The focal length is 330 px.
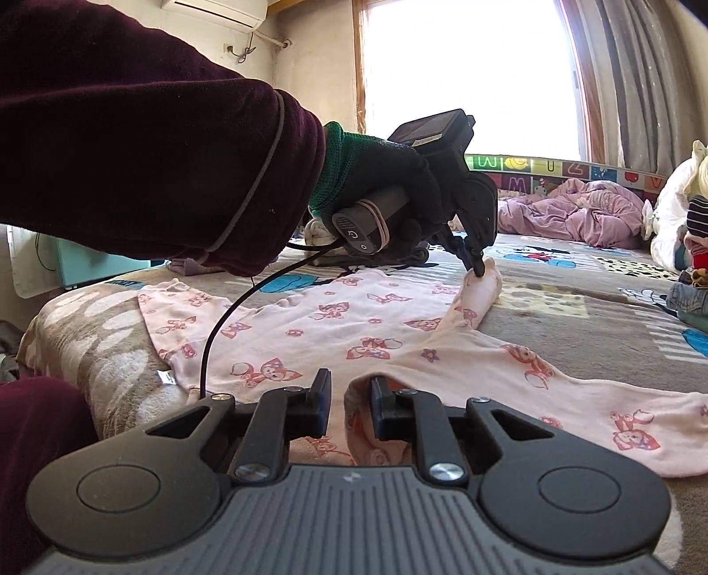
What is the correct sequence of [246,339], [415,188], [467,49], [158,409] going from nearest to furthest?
[158,409], [415,188], [246,339], [467,49]

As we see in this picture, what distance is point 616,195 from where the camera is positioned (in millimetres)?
1067

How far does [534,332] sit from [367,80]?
2.159 m

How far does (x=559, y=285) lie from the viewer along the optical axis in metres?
0.434

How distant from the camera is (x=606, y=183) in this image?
3.708 ft

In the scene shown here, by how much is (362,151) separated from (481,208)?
13.6cm

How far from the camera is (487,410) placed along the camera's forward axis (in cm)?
7.9

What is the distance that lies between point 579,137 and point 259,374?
2045 mm

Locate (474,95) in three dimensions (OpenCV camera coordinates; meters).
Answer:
(0.739, -1.205, 1.582)

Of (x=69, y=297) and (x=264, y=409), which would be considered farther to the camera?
(x=69, y=297)

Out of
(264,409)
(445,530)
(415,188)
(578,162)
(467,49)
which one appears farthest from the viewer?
(467,49)

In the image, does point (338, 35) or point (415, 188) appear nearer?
point (415, 188)

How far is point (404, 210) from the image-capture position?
0.842 ft

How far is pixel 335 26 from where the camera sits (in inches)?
71.49

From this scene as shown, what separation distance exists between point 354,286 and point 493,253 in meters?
0.492

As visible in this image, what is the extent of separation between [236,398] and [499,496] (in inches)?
7.36

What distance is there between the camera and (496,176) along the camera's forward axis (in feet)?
5.211

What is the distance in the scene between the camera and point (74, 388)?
9.94 inches

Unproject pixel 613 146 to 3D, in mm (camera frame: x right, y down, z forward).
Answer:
(1405, -808, 1182)

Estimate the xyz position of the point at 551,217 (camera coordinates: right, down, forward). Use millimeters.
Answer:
(893, -357, 1228)

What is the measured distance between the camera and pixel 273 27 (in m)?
2.004

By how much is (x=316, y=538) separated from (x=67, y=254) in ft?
4.492

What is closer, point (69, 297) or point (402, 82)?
point (69, 297)
